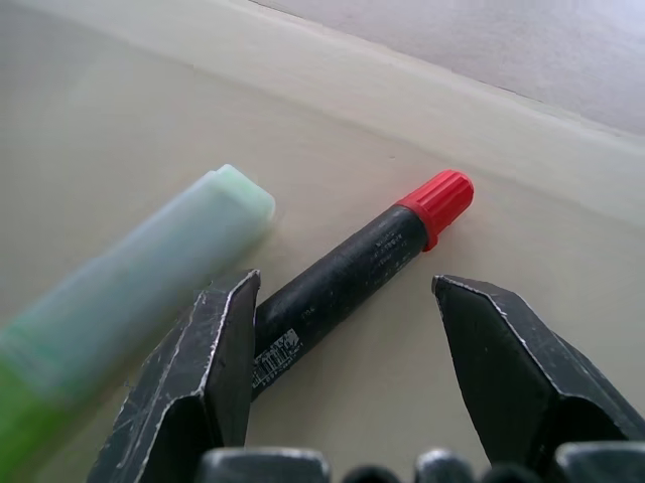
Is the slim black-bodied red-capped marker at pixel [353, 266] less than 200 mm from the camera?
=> Yes.
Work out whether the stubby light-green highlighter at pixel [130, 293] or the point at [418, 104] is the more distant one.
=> The point at [418, 104].
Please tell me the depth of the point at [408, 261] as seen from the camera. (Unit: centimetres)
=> Roughly 12.4 cm.
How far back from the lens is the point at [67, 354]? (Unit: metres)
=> Roughly 0.093 m.
